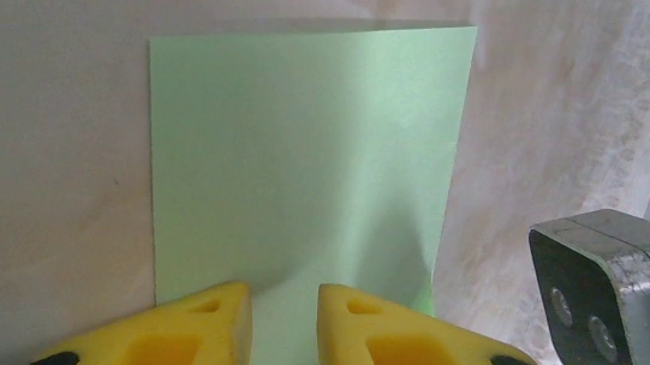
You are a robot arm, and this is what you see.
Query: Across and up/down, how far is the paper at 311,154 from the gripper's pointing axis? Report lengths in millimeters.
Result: It's 6 millimeters to the right and 26 millimeters up.
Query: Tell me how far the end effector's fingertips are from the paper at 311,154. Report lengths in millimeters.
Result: Estimated at 31 millimeters.
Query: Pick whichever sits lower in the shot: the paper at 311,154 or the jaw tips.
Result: In the shot, the jaw tips appear lower than the paper at 311,154.
